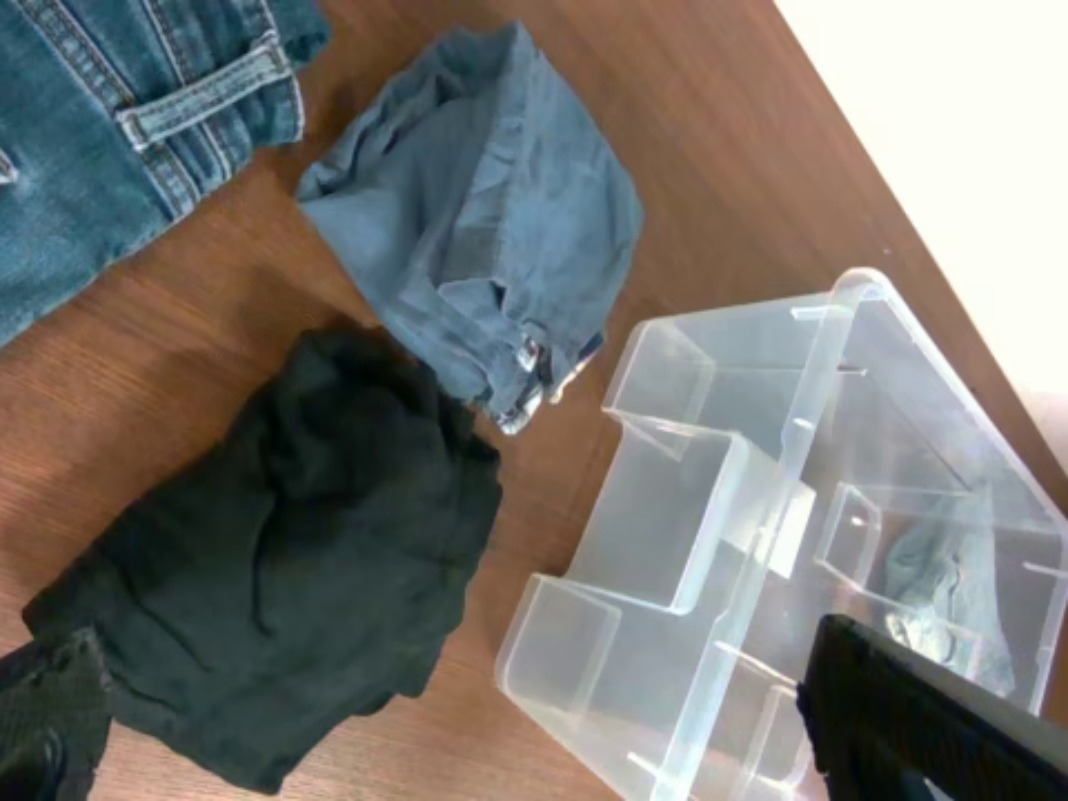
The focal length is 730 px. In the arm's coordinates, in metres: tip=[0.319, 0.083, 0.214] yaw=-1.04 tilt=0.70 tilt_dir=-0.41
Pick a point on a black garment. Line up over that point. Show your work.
Black garment: pixel (305, 555)
Going straight down, the gripper lands at: (137, 454)
Gap right in the image ≈ 0.048 m
Gap up in the image ≈ -0.034 m
Image right, in the arm's axes = (cos(yaw), sin(yaw)) = (cos(-1.04), sin(-1.04)) = (0.506, -0.862)
Image up, in the arm's axes = (-sin(yaw), cos(yaw)) = (0.862, 0.506)
Move = gap right × image right + gap up × image up = 0.048 × (0.506, -0.862) + (-0.034) × (0.862, 0.506) = (-0.005, -0.059) m
New position = tip + move = (0.319, 0.083) + (-0.005, -0.059) = (0.314, 0.024) m
Distance to move = √((-0.005)² + (-0.059)²) = 0.059 m
Lined up already (within 0.02 m)? 0.059 ≥ 0.02, so no
